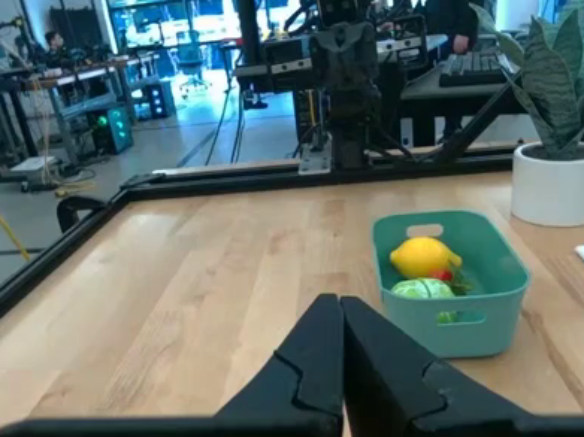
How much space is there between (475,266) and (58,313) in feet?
1.31

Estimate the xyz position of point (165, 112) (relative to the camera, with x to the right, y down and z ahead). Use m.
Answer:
(-1.324, -1.104, 5.121)

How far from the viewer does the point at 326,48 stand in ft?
1.79

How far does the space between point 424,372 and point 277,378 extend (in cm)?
2.1

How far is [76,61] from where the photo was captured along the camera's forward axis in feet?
14.34

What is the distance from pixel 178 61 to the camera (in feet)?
15.51

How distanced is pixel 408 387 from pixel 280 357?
21 mm

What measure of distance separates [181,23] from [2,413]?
15.389ft

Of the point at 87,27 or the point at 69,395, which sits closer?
the point at 69,395

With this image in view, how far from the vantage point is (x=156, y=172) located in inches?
34.35

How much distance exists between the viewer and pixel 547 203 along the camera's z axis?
52.8 cm

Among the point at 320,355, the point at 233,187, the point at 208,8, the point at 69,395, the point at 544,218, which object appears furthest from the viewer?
the point at 208,8

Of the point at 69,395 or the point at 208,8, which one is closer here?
the point at 69,395

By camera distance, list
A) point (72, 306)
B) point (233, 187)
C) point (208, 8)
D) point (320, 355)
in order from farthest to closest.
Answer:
point (208, 8) → point (233, 187) → point (72, 306) → point (320, 355)

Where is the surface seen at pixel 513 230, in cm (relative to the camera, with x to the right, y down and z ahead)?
(24.8, 1.4, 53.5)

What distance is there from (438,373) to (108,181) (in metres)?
3.69

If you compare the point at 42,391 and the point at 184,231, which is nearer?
the point at 42,391

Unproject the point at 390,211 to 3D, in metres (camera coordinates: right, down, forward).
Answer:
(0.129, -0.009, 0.631)

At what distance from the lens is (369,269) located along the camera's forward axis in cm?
49.5

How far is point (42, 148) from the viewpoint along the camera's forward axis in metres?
4.43

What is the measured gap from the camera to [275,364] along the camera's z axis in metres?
0.07

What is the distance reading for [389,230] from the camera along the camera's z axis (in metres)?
0.44

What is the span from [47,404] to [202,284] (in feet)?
0.62
